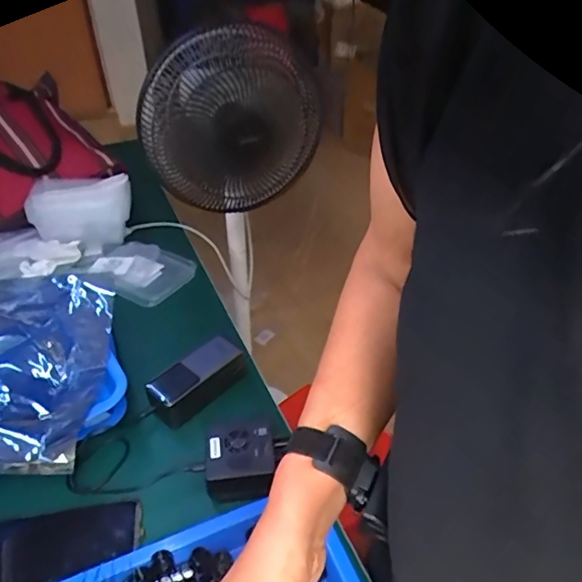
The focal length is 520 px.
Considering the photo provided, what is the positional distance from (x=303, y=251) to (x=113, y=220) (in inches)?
45.30

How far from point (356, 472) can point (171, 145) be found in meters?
0.57

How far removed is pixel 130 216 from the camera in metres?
0.93

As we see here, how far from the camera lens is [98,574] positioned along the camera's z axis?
1.598 ft

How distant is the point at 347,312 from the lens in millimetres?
428

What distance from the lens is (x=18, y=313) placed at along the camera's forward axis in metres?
0.65

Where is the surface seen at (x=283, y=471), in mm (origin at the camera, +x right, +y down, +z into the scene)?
(-6, 134, 383)

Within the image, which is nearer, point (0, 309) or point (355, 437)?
point (355, 437)

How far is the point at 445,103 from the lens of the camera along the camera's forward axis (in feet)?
0.84

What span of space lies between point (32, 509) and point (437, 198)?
54.2 centimetres

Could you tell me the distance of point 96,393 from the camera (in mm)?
613

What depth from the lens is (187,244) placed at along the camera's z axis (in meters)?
0.99

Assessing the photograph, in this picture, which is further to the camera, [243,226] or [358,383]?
[243,226]

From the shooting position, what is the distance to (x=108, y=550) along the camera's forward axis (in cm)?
54.7

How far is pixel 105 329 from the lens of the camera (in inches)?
25.31

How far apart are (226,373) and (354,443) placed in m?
0.33

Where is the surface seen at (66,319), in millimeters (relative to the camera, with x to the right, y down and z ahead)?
(-284, 36, 653)

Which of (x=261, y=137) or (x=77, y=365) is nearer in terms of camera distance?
(x=77, y=365)

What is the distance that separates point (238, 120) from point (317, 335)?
3.852ft

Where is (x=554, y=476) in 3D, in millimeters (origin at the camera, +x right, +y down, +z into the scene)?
(100, 70, 195)

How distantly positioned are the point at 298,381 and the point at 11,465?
1289mm

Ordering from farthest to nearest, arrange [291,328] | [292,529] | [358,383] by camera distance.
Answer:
[291,328], [358,383], [292,529]

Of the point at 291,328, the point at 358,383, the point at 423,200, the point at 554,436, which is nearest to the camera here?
the point at 554,436
